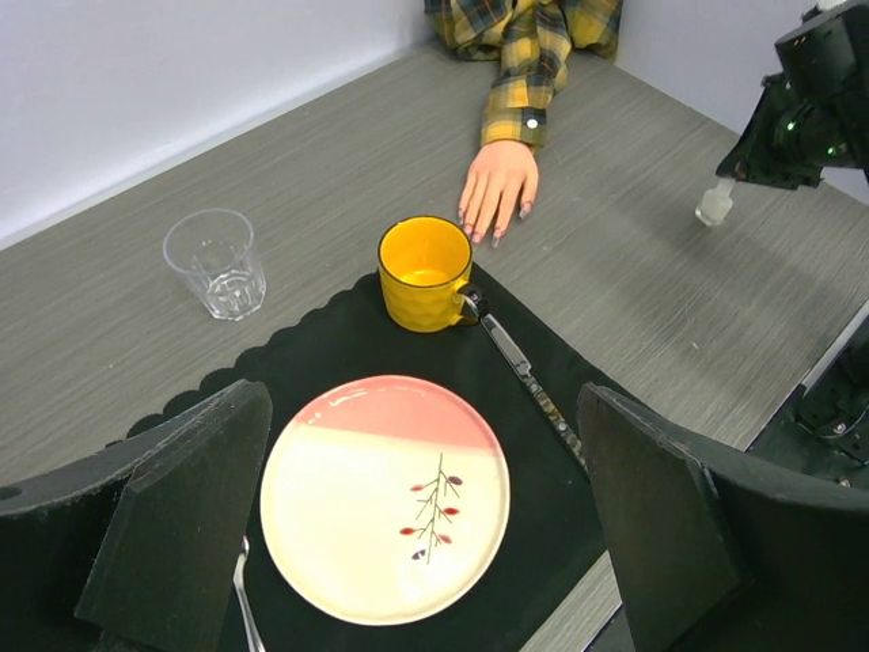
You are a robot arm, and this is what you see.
Q1. how far till the fingertips are even with the black scalloped placemat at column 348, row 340
A1. I'd say 25.4 cm.

Q2. In this image, is the yellow cup less than 75 cm from the tips of the fingers? Reply YES or NO.
A2. YES

Q3. left or right of the jaws: the black scalloped placemat
A3. The black scalloped placemat? left.

